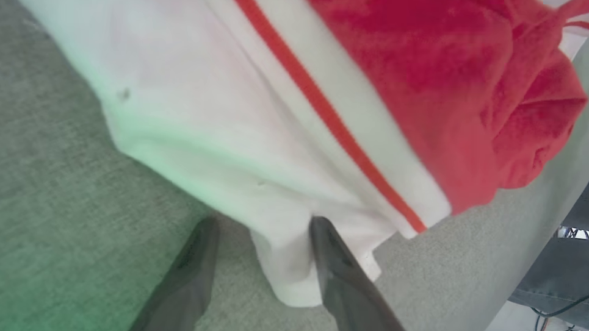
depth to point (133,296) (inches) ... 3.1
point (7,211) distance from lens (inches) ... 2.4
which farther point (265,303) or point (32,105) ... point (265,303)
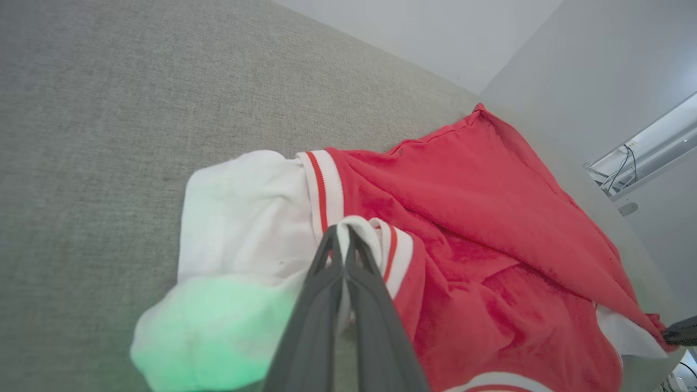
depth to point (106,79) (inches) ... 5.5
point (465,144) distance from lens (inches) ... 10.5
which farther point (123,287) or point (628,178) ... point (628,178)
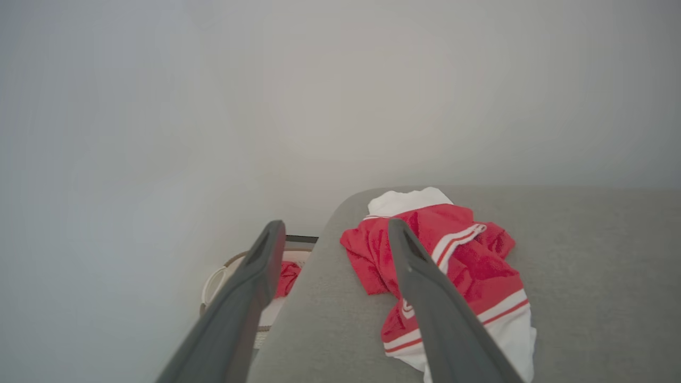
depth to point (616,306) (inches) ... 8.9
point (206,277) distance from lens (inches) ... 25.7
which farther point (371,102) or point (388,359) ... point (371,102)
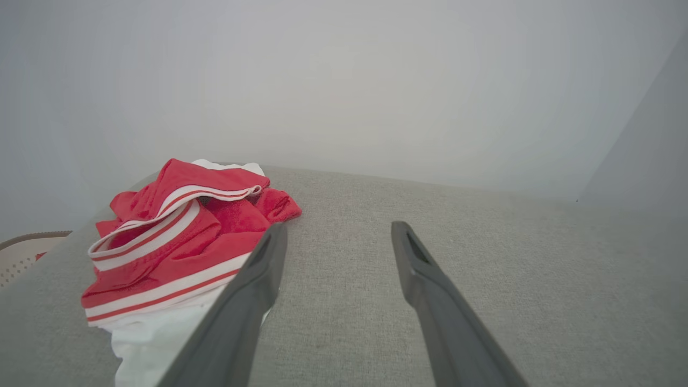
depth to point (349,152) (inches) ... 24.9
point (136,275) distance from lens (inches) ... 7.6
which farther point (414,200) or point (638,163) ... point (638,163)
